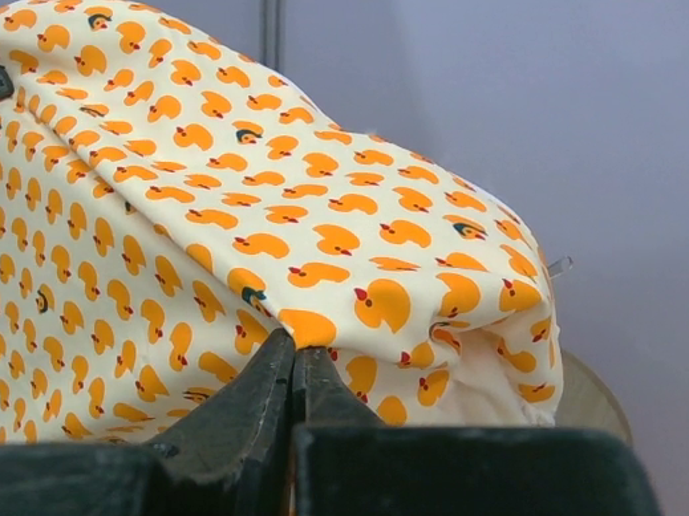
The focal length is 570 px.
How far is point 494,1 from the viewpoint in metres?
0.68

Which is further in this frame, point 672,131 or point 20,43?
point 672,131

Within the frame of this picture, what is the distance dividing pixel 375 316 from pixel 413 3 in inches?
27.78

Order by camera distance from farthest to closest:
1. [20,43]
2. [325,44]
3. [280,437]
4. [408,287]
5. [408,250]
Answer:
1. [325,44]
2. [20,43]
3. [408,250]
4. [408,287]
5. [280,437]

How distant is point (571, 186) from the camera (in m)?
0.70

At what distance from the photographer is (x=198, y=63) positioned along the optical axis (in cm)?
27.1

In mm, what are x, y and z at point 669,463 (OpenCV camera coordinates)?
(416, 264, 734)

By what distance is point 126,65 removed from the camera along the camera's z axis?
279mm

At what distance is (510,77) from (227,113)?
0.54m

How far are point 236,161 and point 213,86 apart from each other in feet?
0.17

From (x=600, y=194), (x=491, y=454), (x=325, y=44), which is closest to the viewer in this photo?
(x=491, y=454)

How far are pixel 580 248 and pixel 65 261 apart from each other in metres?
0.63

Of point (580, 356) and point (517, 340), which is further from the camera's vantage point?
point (580, 356)

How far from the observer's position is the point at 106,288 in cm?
22.4

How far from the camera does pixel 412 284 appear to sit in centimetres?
16.1

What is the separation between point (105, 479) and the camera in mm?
33

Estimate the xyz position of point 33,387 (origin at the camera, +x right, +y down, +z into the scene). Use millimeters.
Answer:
(-153, 64, 271)

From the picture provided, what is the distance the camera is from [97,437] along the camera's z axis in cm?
23.4

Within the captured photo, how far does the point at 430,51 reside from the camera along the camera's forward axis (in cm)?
76.8

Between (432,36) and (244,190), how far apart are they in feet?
2.05

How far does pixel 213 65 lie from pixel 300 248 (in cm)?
14.1

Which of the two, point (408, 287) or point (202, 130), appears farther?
point (202, 130)

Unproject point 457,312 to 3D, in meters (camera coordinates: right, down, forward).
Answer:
(0.033, 0.016, 0.166)
